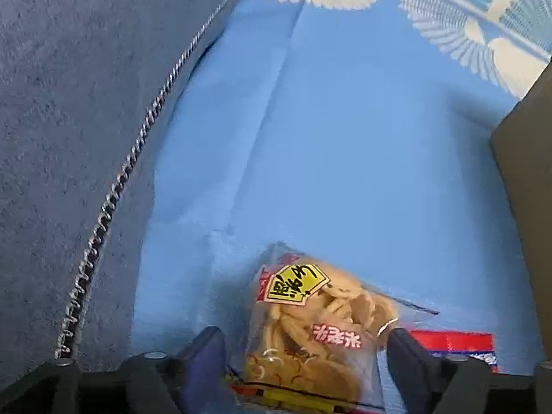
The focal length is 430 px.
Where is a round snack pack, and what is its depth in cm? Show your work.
Position in the image: (318, 328)
Endpoints: (250, 323), (376, 351)
Size in pixels = sqrt((376 - 250)**2 + (351 - 323)**2) = 129 px
Real size ~ 4.5 cm
Depth = focal length * real size / size in pixels = 430 * 4.5 / 129 = 15.0 cm
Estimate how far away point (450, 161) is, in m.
0.34
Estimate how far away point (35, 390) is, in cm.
7.7
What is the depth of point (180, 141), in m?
0.26
